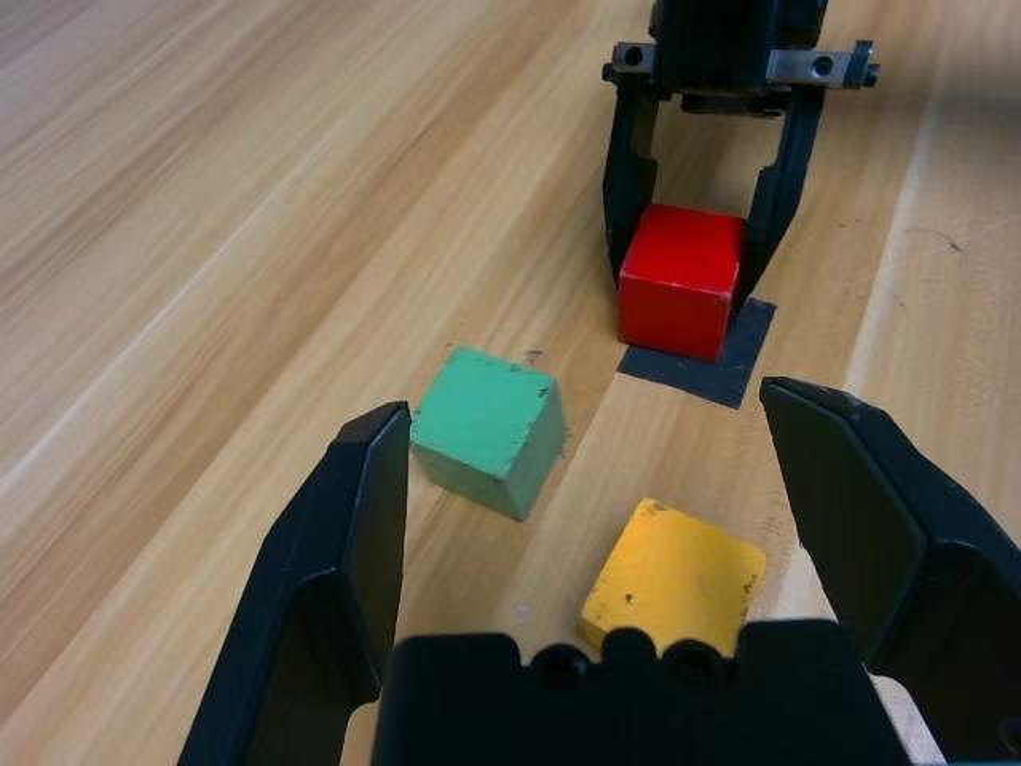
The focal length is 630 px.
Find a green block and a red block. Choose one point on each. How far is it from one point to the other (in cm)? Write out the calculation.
Green block: pixel (487, 426), depth ≈ 21.1 cm
Red block: pixel (678, 275), depth ≈ 22.9 cm
Offset in the image plane ≈ 8.8 cm
Depth offset = 22.9 − 21.1 = 1.8 cm
Total distance = √(offset in the image plane² + depth offset²) = √(8.8² + 1.8²) = 9.0 cm
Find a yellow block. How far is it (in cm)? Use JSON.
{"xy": [678, 578], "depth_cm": 17.4}
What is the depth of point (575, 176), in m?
0.32
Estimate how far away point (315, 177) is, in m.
0.35
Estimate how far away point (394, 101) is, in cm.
37.9
